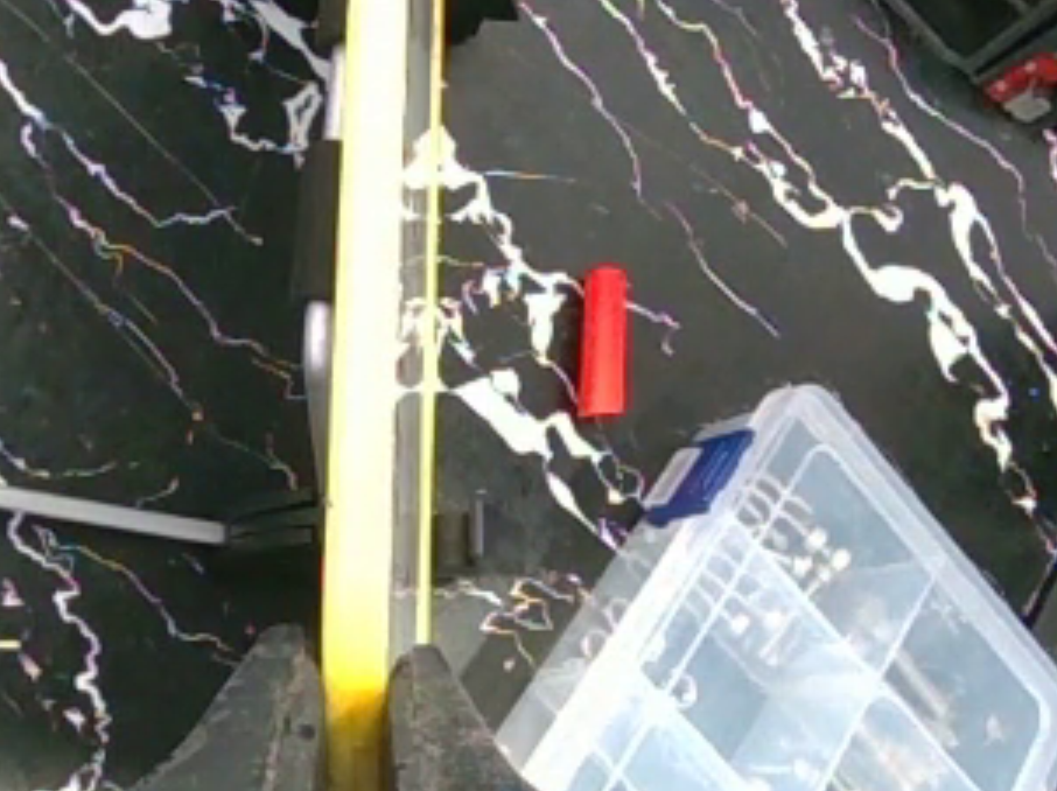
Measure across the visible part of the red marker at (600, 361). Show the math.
Actual span ≈ 4.1 cm
Opposite edges: (599, 418), (604, 268)
Span in pixels = √((604 − 599)² + (418 − 268)²) = 150 px
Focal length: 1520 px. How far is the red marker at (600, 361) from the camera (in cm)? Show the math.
Distance from the camera = focal length × actual span / span in pixels = 1520 × 4.1 / 150 = 41.5 cm
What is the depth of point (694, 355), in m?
0.431
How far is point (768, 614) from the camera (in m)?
0.375
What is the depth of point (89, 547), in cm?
33.0
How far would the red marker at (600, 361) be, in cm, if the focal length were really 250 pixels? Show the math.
Distance from the camera = focal length × actual span / span in pixels = 250 × 4.1 / 150 = 6.8 cm
